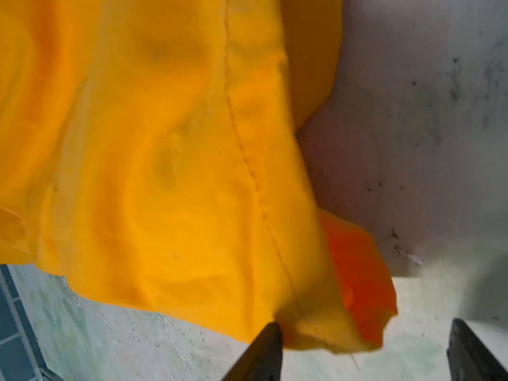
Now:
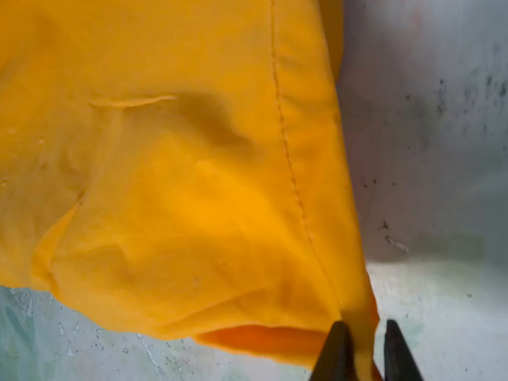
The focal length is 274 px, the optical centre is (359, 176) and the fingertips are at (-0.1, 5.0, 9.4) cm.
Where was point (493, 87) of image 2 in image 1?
out of view
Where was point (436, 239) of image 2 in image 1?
[454, 251]
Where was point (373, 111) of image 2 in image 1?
[375, 102]
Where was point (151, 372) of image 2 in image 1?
[180, 366]
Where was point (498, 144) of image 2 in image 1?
out of view
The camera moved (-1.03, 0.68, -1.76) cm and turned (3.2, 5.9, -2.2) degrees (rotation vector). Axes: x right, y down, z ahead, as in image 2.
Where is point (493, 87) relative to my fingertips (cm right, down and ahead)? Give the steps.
Match in image 1: out of view, so can't triangulate
Depth by eye ≈ 10.3 cm
Right of the camera ≈ 5.0 cm
Down from the camera ≈ -3.1 cm
From the fingertips = (right, down, depth) - fingertips = (5.0, -3.1, 10.3) - (-0.1, 5.0, 9.4) = (5.1, -8.1, 0.9) cm
Would closing now pinch that exact spot? no
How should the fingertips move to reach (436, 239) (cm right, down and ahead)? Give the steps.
Match in image 1: (454, 251)
Lens distortion: small
Corrected for the turn = (454, 251) rotated by (-3.2, -5.9, 2.2) degrees = (422, 268)
Shift in y = 268 - 239 = 29 px
Pixels from centre = 268 - 176 = 92 px
Depth = (focal length × move down - pixels from centre × move ahead) / shift = (274 × 0.68 - 92 × (-1.76)) / 29 = (186.32 - (-161.92)) / 29 = 348.24 / 29 = 12.0 cm
Right of the camera ≈ 3.3 cm
Down from the camera ≈ 2.6 cm
From the fingertips = (right, down, depth) - fingertips = (3.3, 2.6, 12.0) - (-0.1, 5.0, 9.4) = (3.4, -2.4, 2.6) cm
Would closing now pinch that exact spot? no
